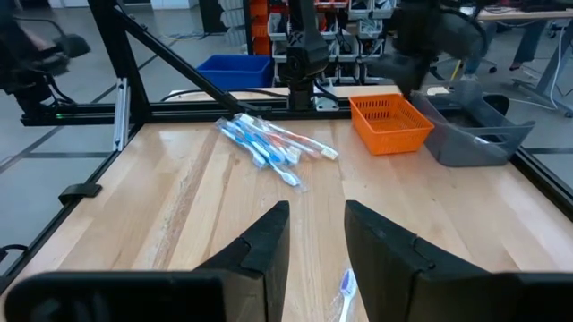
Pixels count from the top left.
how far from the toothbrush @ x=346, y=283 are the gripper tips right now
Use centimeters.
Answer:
roughly 25.6 centimeters
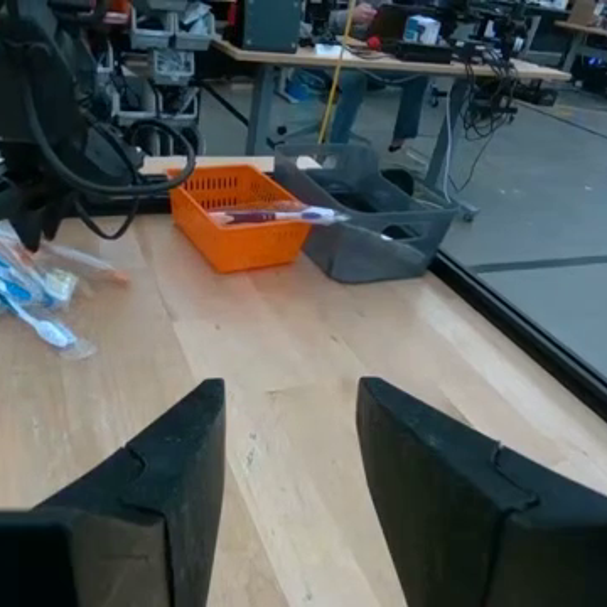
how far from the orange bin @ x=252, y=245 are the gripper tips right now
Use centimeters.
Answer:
roughly 42.4 centimeters
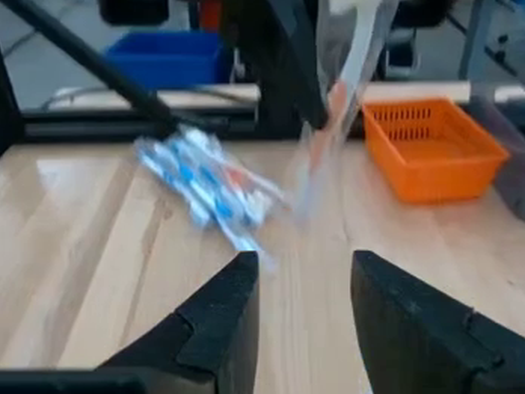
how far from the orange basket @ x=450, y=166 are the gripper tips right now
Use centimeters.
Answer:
roughly 41.5 centimeters
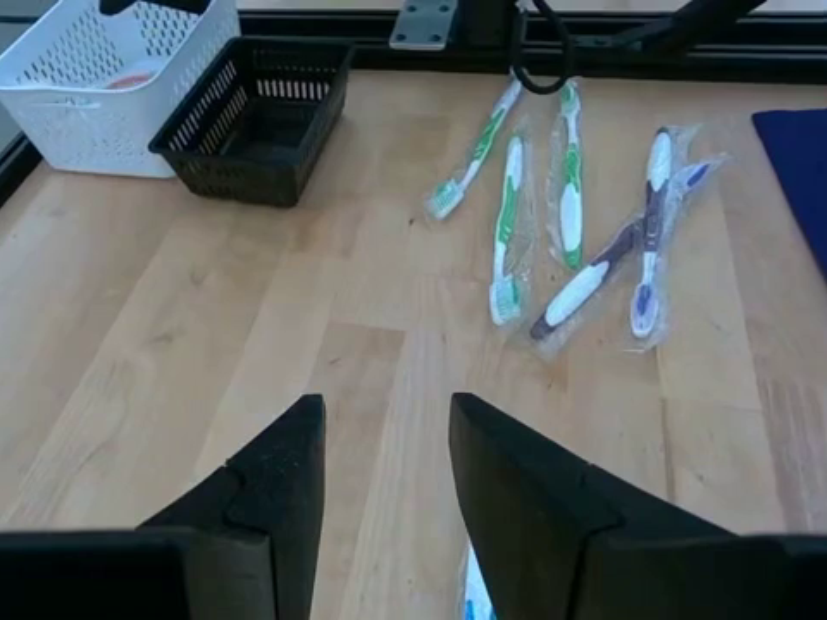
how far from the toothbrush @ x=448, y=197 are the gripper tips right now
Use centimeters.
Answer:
roughly 30.9 centimeters
